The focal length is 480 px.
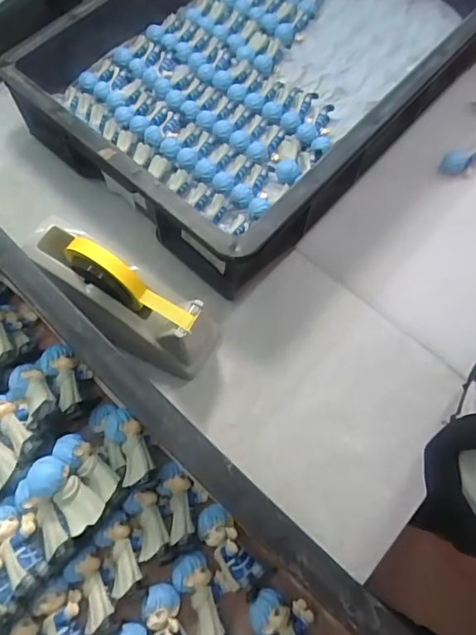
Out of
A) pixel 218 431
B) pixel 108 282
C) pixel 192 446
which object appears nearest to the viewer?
pixel 192 446

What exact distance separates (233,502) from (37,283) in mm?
198

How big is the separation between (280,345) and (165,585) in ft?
0.869

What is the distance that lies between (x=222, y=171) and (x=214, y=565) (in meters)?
0.417

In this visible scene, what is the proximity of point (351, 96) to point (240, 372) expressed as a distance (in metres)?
0.411

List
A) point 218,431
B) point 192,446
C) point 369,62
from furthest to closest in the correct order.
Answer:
point 369,62, point 218,431, point 192,446

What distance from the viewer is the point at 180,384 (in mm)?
530

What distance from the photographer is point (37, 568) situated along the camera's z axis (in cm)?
33.9

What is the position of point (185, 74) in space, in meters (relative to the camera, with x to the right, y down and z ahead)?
(-0.074, -0.342, 0.633)

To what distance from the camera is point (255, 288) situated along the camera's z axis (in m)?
0.559

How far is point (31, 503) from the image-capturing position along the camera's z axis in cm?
34.5

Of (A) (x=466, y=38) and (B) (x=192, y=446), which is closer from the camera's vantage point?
(B) (x=192, y=446)

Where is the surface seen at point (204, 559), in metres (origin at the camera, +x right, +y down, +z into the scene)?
(-0.026, 0.172, 0.366)

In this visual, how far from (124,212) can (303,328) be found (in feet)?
0.881

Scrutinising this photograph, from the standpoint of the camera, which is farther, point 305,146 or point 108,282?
point 305,146

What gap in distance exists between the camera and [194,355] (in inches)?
20.20

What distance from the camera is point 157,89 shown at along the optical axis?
616mm

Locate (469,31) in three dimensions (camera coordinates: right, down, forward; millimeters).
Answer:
(276, -343, 563)

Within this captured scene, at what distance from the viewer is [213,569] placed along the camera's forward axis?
14.61 inches

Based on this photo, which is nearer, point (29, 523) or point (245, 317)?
point (29, 523)

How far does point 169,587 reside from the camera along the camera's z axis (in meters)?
0.360

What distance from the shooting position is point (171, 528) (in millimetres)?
368

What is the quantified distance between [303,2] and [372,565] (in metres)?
0.732
